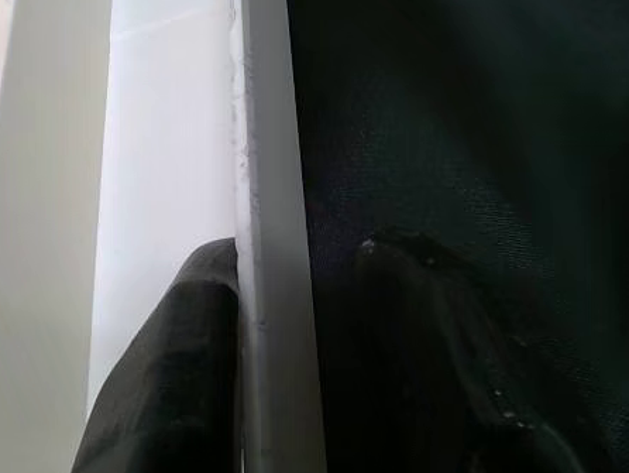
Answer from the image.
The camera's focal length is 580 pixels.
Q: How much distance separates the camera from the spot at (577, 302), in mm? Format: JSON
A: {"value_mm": 108}
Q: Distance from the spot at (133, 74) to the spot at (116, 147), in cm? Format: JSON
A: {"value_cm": 2.4}
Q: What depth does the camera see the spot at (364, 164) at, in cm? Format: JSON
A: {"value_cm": 12.8}
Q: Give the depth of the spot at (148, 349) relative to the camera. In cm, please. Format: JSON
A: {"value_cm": 6.6}
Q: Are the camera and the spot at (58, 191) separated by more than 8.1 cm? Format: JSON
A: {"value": true}
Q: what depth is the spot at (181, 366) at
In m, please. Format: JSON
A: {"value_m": 0.063}
